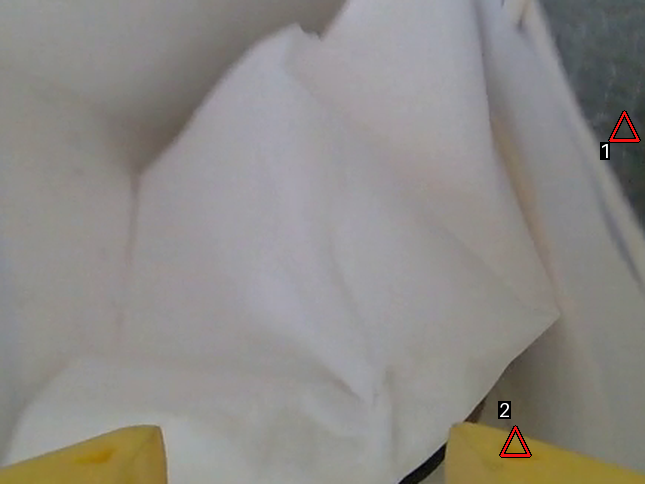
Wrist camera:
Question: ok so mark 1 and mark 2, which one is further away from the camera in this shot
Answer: mark 1

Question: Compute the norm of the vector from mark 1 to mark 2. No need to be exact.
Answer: 0.30 m

